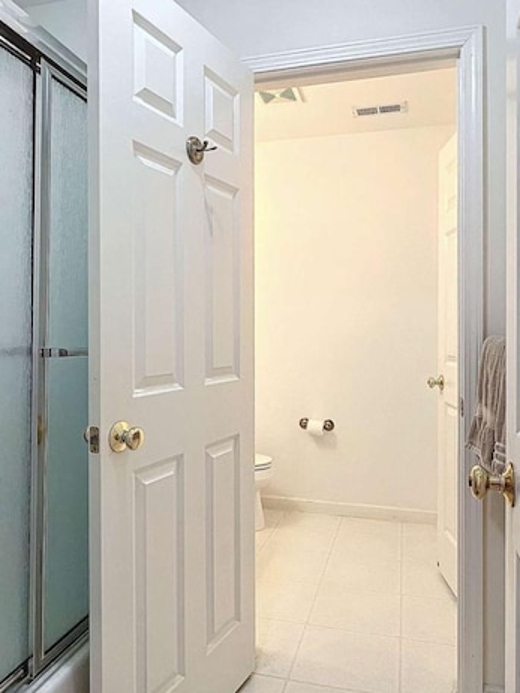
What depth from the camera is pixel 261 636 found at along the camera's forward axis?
2.15 metres

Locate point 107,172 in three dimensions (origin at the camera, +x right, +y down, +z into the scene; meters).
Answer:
(-0.34, -0.39, 1.22)

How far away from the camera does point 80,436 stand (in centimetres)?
156

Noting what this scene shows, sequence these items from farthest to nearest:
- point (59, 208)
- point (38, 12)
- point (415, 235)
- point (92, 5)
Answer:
point (415, 235)
point (38, 12)
point (59, 208)
point (92, 5)

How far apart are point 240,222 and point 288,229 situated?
190 cm

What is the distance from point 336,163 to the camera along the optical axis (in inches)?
138

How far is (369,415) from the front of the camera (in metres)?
3.49

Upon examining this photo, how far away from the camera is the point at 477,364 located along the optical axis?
1.77 m

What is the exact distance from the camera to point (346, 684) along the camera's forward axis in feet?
6.04

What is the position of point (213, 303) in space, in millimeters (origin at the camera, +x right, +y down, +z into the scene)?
(-141, -135, 1664)

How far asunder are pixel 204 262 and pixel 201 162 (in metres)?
0.29

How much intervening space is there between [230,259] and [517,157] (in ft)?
3.33

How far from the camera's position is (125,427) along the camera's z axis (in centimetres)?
126

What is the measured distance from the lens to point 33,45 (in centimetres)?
133

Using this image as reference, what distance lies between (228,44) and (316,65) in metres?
0.35

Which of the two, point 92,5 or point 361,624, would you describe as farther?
point 361,624

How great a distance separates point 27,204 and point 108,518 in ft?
2.58

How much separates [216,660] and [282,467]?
202cm

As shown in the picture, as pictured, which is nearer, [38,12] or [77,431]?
[77,431]

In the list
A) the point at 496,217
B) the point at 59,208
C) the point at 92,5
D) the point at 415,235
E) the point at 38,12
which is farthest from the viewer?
the point at 415,235

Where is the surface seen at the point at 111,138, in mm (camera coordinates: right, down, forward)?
(-335, -473, 1230)

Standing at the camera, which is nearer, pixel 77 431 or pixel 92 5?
pixel 92 5

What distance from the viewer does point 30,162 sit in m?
1.36
